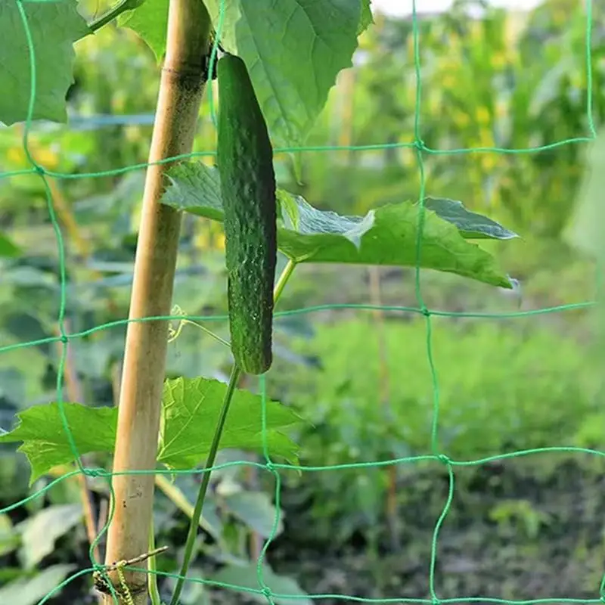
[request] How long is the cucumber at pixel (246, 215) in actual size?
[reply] ~19.1 centimeters
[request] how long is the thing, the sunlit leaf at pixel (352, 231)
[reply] ~21.8 centimeters
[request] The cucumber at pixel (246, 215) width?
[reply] ~3.0 centimeters
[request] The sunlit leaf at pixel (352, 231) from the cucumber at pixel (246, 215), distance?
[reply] ~6.6 centimeters
